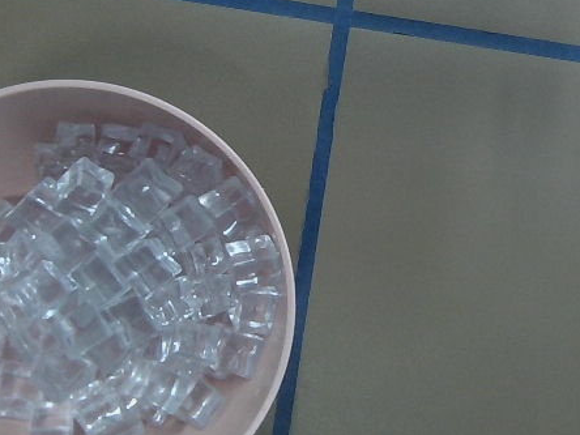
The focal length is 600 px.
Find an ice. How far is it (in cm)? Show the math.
Location: (51, 421)
Edge pixels: (29, 431), (72, 434)
Apparent size = sqrt((72 - 29)**2 + (434 - 431)**2) = 43 px
Real size ~ 2.2 cm
Depth = focal length * real size / apparent size = 600 * 2.2 / 43 = 30.7 cm
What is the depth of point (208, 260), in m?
0.312
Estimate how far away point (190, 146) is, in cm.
31.3
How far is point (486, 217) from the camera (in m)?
0.374
